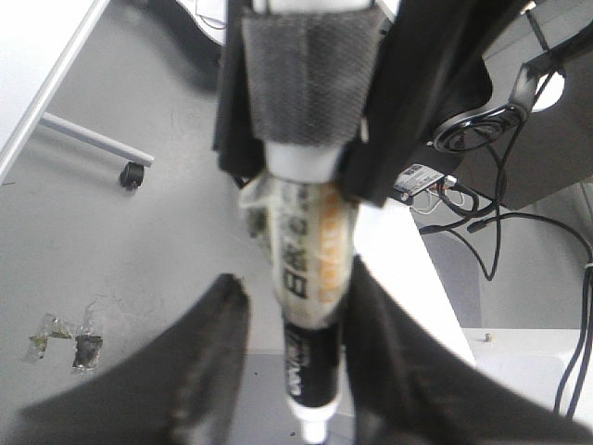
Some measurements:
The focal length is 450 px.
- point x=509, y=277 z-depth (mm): 1833
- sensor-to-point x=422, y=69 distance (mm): 79
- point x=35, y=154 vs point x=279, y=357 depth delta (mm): 375
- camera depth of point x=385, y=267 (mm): 504
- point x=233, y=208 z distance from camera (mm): 1291
